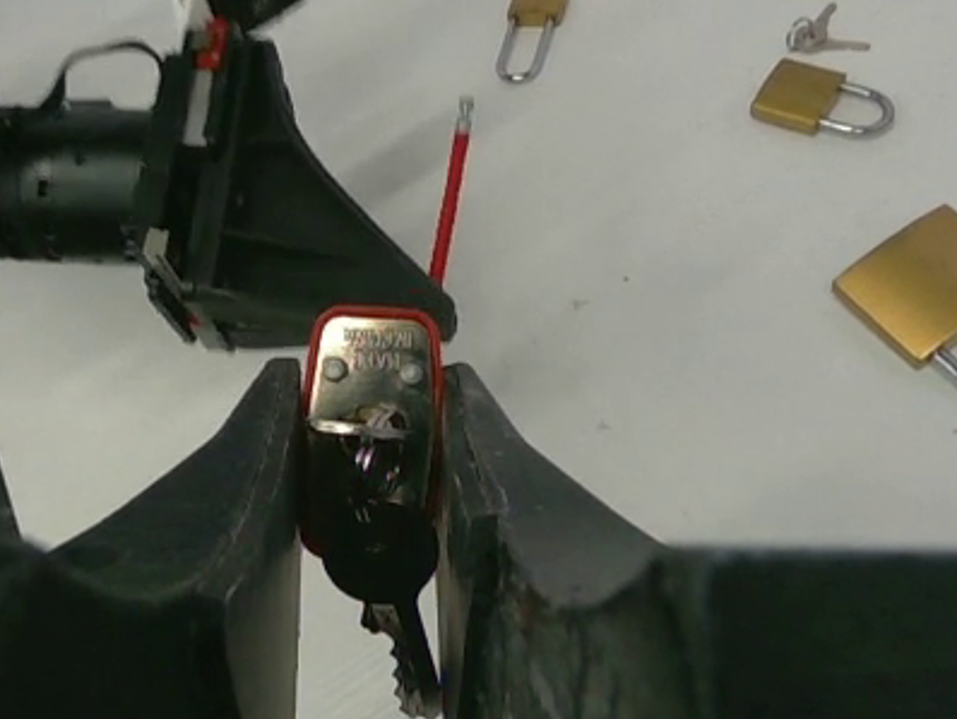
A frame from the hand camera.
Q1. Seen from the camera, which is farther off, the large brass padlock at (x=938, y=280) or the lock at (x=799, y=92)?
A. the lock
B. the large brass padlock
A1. A.

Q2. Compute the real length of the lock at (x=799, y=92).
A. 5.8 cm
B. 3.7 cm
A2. A.

